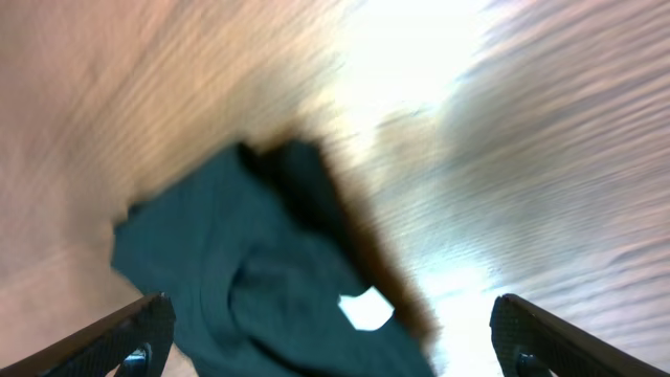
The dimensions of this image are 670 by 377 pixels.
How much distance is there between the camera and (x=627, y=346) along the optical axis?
21.2 centimetres

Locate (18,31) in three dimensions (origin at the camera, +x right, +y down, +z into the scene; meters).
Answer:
(-0.280, -0.138, 0.301)

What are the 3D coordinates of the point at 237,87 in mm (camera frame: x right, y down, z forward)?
(-69, -73, 246)

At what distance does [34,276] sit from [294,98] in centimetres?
43.1

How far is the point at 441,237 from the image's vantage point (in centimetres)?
23.1

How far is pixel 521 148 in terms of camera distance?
198mm

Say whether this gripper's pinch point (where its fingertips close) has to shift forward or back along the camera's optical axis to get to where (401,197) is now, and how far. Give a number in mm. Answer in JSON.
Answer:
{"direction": "forward", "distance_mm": 137}

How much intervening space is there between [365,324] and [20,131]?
38.8 centimetres

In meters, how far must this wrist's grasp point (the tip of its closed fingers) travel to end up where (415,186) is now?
0.147

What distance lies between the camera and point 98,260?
1.201 feet

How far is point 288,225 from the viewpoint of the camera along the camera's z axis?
0.770 ft

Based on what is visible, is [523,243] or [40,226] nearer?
[523,243]

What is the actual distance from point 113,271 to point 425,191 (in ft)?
1.118

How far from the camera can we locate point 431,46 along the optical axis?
197mm

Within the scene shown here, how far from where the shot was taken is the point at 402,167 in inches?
8.84

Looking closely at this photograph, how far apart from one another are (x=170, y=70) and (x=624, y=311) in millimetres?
352

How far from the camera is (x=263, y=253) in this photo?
0.248 meters

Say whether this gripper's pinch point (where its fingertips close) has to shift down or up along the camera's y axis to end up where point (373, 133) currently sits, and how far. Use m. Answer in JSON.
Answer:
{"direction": "up", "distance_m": 0.070}

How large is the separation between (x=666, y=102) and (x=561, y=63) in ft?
0.172

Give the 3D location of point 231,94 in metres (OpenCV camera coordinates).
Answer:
(-0.074, -0.068, 0.250)

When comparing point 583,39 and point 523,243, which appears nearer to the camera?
point 583,39

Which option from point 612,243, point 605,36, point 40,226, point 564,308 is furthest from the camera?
point 40,226

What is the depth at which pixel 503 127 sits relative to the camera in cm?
19.8

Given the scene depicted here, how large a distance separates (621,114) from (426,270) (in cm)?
14.5

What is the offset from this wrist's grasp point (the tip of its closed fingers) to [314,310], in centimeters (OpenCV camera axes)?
(-1.3, 5.6, 15.6)

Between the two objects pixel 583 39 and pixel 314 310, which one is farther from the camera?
pixel 314 310

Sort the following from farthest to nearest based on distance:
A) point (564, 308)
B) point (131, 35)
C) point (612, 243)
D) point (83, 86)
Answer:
point (83, 86)
point (131, 35)
point (564, 308)
point (612, 243)
